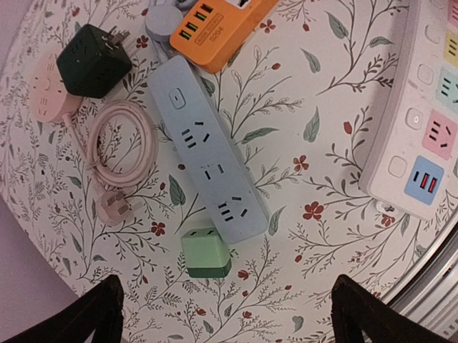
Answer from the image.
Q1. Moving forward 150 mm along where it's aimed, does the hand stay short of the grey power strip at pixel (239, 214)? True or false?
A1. false

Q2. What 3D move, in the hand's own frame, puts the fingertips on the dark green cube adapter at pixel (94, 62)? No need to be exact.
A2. left: 125 mm, up: 96 mm, forward: 153 mm

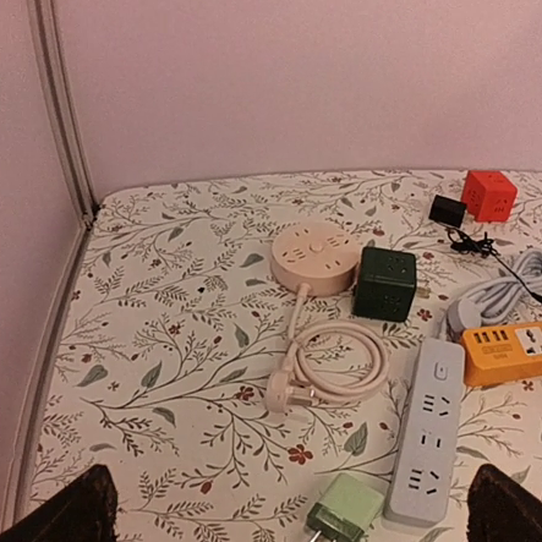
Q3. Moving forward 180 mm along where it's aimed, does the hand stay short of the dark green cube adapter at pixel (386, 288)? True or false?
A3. true

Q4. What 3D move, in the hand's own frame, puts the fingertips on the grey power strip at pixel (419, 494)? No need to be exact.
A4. right: 92 mm, down: 166 mm, forward: 115 mm

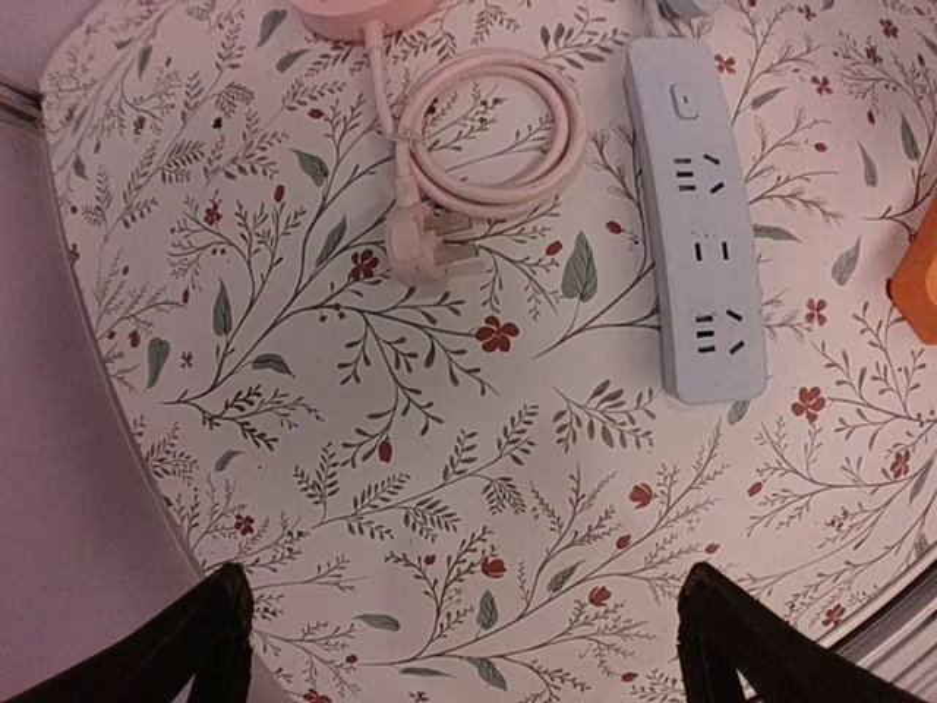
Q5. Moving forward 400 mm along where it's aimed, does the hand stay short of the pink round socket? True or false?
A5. false

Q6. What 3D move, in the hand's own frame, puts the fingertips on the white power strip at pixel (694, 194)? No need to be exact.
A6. right: 99 mm, up: 64 mm, forward: 142 mm

